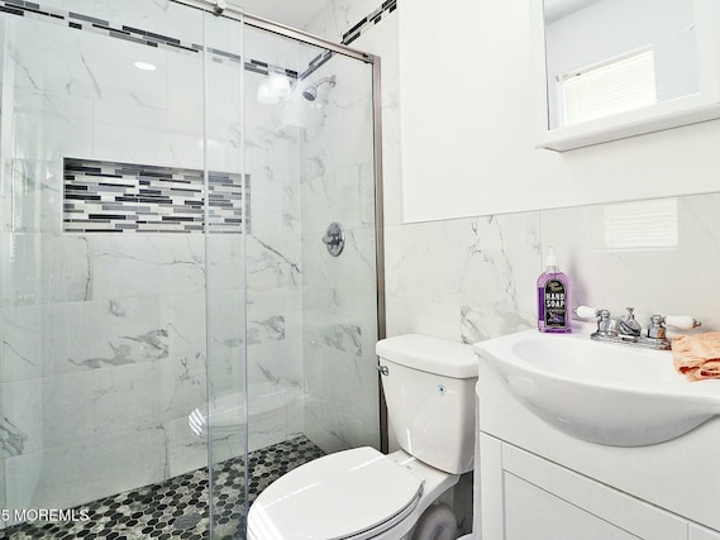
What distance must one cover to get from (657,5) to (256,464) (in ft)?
6.75

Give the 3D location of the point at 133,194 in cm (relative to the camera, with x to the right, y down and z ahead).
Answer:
(-107, -36, 184)

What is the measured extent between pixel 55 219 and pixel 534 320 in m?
1.94

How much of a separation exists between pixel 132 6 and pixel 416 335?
1983mm

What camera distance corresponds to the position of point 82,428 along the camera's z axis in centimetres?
172

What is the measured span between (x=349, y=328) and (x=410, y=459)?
2.22ft

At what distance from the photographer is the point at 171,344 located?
74.7 inches

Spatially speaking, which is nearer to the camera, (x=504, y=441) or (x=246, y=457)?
(x=504, y=441)

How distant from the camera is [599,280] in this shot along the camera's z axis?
991mm

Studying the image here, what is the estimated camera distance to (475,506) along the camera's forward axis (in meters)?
1.00

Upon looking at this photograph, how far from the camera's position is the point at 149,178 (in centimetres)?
188

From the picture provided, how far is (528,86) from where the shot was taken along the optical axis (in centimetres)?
113

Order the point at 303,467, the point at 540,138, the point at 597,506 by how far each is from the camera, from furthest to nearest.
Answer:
1. the point at 303,467
2. the point at 540,138
3. the point at 597,506

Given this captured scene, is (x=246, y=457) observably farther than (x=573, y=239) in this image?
Yes

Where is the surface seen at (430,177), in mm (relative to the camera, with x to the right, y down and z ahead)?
(270, -350, 1455)

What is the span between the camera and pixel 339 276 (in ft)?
5.95

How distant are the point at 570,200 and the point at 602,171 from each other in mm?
104

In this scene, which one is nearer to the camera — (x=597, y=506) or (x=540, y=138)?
(x=597, y=506)

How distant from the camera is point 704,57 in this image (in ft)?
2.44

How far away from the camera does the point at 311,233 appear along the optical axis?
1874 mm

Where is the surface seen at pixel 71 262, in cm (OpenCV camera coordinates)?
(-126, -3, 171)

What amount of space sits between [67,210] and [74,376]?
0.72m

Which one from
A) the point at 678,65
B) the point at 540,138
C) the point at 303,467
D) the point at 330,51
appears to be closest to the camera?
the point at 678,65
